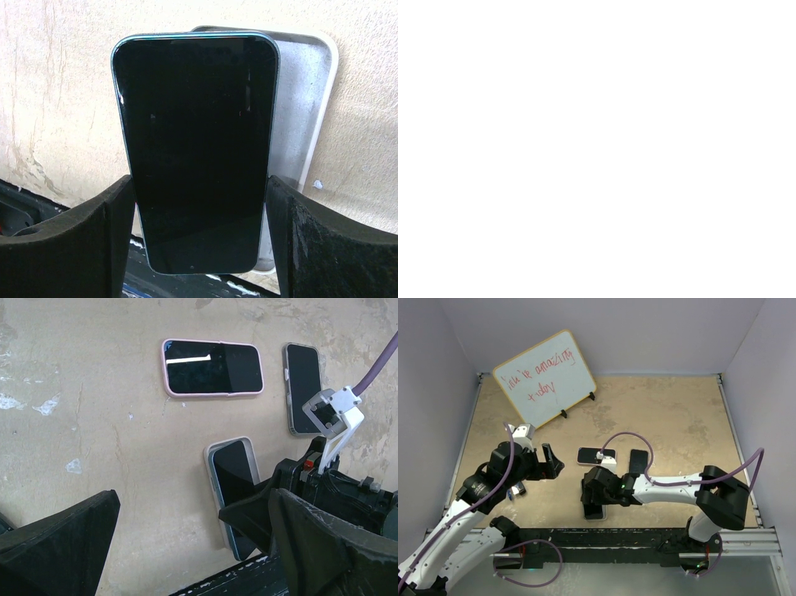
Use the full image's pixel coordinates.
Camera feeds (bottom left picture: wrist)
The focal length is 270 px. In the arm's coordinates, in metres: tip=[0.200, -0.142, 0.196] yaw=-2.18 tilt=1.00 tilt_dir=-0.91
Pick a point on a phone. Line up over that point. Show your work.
Phone: pixel (232, 472)
Where the gripper would land: (134, 485)
Gap right in the picture ≈ 0.129 m
Gap up in the picture ≈ 0.017 m
Picture right, in the arm's axes = (cos(yaw), sin(yaw)) = (cos(-2.18), sin(-2.18)) = (-0.572, -0.820)
Picture up, in the arm's axes = (-sin(yaw), cos(yaw)) = (0.820, -0.572)
Move = gap right * picture right + gap up * picture up = 0.129 * (-0.572, -0.820) + 0.017 * (0.820, -0.572) = (-0.060, -0.116) m
New position = tip + move = (0.200, -0.142) + (-0.060, -0.116) = (0.140, -0.258) m
Distance to move = sqrt((-0.060)^2 + (-0.116)^2) = 0.131 m
Lined up to begin with (within 0.02 m)? 0.131 >= 0.02, so no
